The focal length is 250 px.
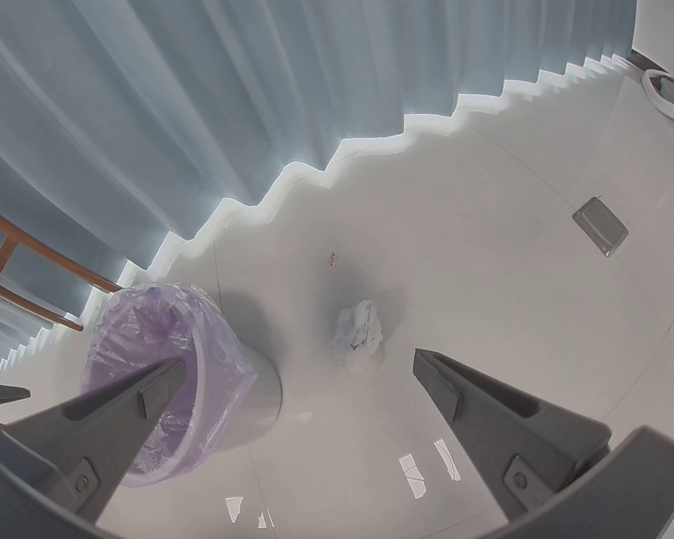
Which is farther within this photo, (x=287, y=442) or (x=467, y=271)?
(x=467, y=271)

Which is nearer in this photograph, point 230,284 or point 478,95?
point 230,284

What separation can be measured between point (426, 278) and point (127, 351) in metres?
0.50

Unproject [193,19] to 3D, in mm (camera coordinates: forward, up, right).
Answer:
(261, 449, -246)

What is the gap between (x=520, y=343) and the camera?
1.186 feet

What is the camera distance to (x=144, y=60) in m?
0.25

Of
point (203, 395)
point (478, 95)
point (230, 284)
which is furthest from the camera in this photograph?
point (478, 95)

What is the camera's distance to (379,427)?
1.170 ft

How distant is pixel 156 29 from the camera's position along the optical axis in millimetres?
212

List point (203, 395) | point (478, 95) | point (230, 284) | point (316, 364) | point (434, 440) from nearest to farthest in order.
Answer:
point (203, 395)
point (434, 440)
point (316, 364)
point (230, 284)
point (478, 95)

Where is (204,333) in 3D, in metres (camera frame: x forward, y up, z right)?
(0.225, -0.068, -0.131)

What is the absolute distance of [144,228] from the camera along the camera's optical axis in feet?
1.84

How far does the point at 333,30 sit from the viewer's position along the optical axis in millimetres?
374

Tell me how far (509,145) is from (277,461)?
34.47 inches

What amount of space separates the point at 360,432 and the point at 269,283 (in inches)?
13.23

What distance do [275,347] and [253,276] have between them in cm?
17.7

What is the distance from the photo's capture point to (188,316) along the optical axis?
9.23 inches

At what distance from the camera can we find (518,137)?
1.833 feet

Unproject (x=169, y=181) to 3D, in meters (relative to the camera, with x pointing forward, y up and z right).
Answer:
(0.476, 0.202, -0.392)

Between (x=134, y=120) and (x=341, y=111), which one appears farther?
(x=341, y=111)

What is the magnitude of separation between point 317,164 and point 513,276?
51.0 centimetres

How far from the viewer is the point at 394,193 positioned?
1.851 ft

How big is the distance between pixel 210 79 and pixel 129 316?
444 millimetres
